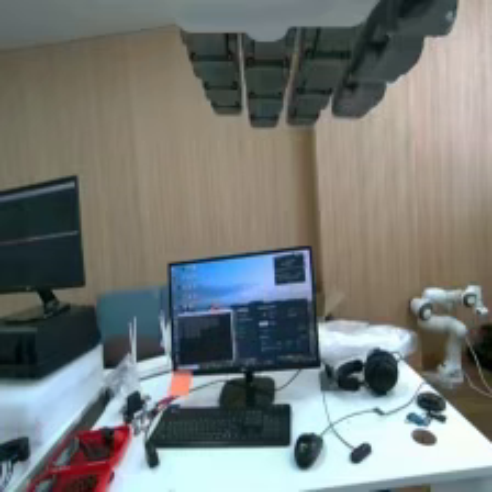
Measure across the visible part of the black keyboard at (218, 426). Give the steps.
True size: about 42.6 cm
Edges: (156, 428), (288, 425)
Apparent size = sqrt((288 - 156)^2 + (428 - 425)^2) = 132 px
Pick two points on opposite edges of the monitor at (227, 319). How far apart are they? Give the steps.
True size: about 53.0 cm
Edges: (173, 325), (315, 310)
Apparent size = sqrt((315 - 173)^2 + (325 - 310)^2) = 143 px
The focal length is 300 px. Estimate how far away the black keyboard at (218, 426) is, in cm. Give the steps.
Distance from the camera = focal length * true size / apparent size = 300 * 42.6 / 132 = 96.8 cm
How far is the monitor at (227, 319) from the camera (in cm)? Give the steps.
Distance from the camera = focal length * true size / apparent size = 300 * 53.0 / 143 = 111.2 cm
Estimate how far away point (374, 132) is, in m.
2.547
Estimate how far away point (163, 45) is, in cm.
278.5
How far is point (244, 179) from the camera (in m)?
2.831
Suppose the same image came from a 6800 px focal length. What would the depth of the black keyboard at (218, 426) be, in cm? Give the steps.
Distance from the camera = focal length * true size / apparent size = 6800 * 42.6 / 132 = 2194.5 cm
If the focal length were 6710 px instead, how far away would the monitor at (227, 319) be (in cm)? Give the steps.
Distance from the camera = focal length * true size / apparent size = 6710 * 53.0 / 143 = 2486.9 cm
